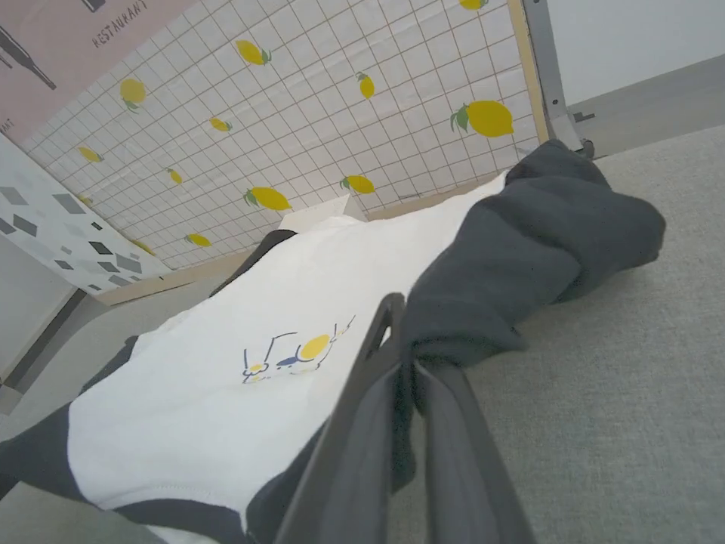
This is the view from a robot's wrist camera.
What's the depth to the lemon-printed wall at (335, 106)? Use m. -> 0.79 m
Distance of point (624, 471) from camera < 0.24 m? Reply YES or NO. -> YES
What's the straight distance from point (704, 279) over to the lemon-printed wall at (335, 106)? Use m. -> 0.74 m
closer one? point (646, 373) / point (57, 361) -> Point (646, 373)
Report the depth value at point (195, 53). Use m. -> 0.77 m
